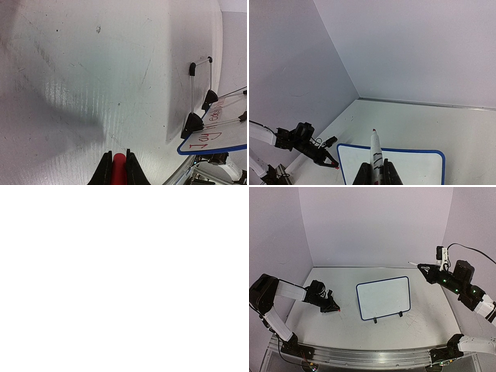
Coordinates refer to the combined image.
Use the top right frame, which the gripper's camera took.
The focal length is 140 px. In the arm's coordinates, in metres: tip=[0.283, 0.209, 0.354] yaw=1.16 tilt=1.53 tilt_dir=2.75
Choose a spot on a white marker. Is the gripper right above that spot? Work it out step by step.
White marker: pixel (376, 150)
Spot straight below the gripper: (379, 167)
Gap right in the picture ~ -0.001 m
Gap up in the picture ~ 0.014 m
Picture right, in the arm's axes = (cos(yaw), sin(yaw)) = (cos(1.16), sin(1.16)) = (0.399, 0.917)
Picture up, in the arm's axes = (-sin(yaw), cos(yaw)) = (-0.917, 0.399)
Move = gap right * picture right + gap up * picture up = -0.001 * (0.399, 0.917) + 0.014 * (-0.917, 0.399) = (-0.013, 0.005) m
Goal = tip + move = (0.283, 0.209) + (-0.013, 0.005) = (0.270, 0.214) m
Distance to move = sqrt((-0.013)**2 + 0.005**2) = 0.014 m
Lined up (within 0.02 m)? 0.014 < 0.02, so yes
